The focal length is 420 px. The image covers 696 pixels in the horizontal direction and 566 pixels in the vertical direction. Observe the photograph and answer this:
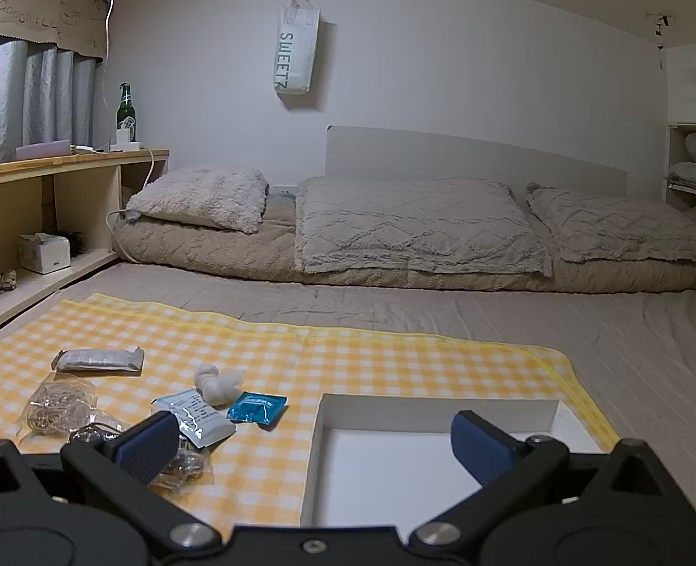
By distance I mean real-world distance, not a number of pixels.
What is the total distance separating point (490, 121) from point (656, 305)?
2.695 feet

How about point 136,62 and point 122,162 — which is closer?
point 122,162

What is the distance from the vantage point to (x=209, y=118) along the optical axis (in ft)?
4.39

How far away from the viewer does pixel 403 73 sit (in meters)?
1.30

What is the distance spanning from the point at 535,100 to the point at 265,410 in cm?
139.9

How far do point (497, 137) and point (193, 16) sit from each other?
1163 mm

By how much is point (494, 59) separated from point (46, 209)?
1555mm

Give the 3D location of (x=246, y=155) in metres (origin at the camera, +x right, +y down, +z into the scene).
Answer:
(-0.344, -0.445, 1.381)

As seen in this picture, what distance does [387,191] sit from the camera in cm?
124.0

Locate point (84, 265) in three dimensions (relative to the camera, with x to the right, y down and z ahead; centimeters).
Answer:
(-67.1, -5.4, 92.2)

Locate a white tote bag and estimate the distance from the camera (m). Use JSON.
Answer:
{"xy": [296, 53], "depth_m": 1.183}

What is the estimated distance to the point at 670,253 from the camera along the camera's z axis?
1083 mm

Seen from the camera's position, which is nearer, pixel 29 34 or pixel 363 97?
pixel 29 34

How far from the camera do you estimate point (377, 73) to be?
1.30 metres

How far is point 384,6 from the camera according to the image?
3.988ft

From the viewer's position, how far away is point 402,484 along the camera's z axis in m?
0.41

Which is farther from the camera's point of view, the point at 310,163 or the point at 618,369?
the point at 310,163

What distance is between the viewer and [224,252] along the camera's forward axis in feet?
3.47
